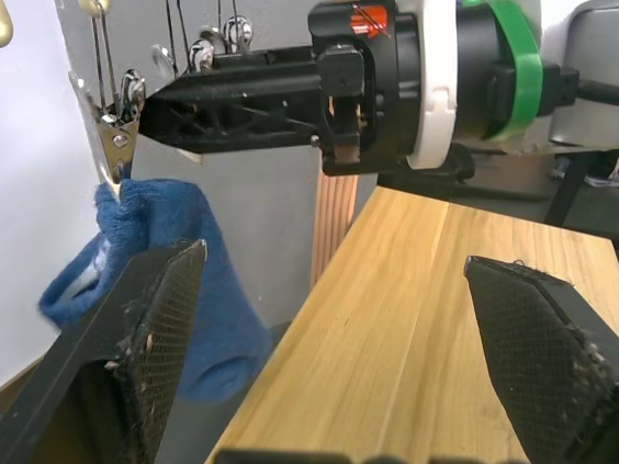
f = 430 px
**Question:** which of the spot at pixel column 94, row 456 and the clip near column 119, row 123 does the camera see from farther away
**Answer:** clip near column 119, row 123

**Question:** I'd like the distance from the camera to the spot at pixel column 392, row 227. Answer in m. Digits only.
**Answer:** 0.541

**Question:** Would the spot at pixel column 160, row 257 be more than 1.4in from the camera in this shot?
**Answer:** yes

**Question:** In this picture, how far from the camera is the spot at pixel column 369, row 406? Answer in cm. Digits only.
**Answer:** 31.6

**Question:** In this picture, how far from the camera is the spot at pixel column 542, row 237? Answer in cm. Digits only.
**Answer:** 52.0

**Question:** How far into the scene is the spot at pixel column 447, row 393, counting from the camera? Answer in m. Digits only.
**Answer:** 0.326

